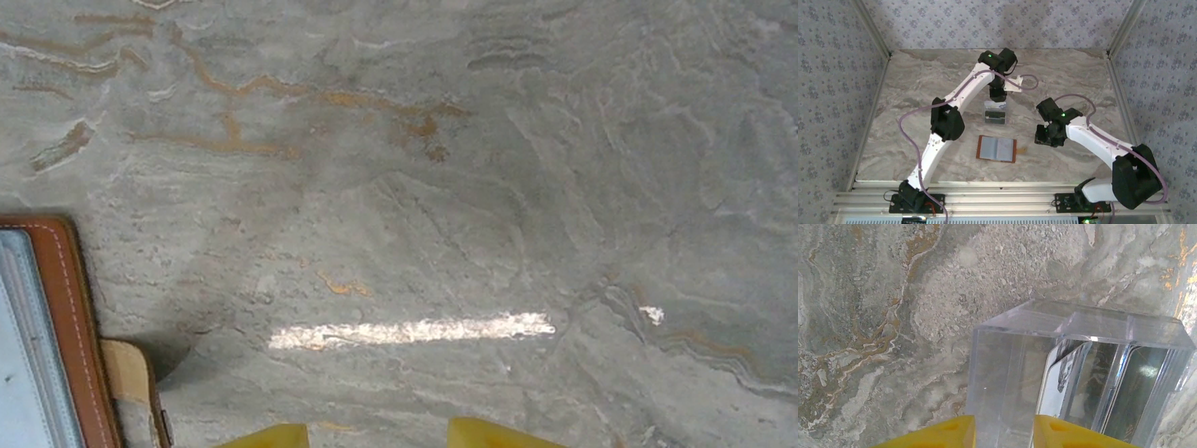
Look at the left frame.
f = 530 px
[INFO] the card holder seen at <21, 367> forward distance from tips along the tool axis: 6 cm.
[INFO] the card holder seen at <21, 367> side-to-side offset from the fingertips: Left: 11 cm.
